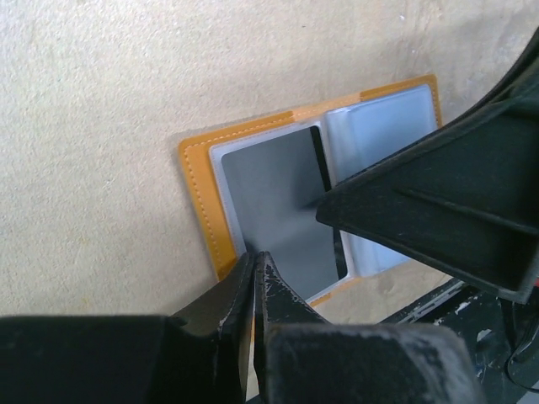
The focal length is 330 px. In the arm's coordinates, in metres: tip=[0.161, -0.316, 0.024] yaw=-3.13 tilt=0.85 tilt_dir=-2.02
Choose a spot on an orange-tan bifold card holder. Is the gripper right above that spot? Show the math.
Orange-tan bifold card holder: at (257, 174)
Going straight down, the gripper lands at: (245, 254)
Gap right in the image ≈ 0.003 m
Gap up in the image ≈ 0.038 m
Image right, in the arm's axes = (cos(yaw), sin(yaw)) = (cos(-3.13), sin(-3.13)) = (-1.000, -0.012)
Image up, in the arm's axes = (-sin(yaw), cos(yaw)) = (0.012, -1.000)
Move = gap right · image right + gap up · image up = 0.003 · (-1.000, -0.012) + 0.038 · (0.012, -1.000) = (-0.003, -0.038) m
New position = tip + move = (0.161, -0.316) + (-0.003, -0.038) = (0.158, -0.354) m
Distance to move = √((-0.003)² + (-0.038)²) = 0.038 m
Lined up (within 0.02 m)? 0.038 ≥ 0.02, so no
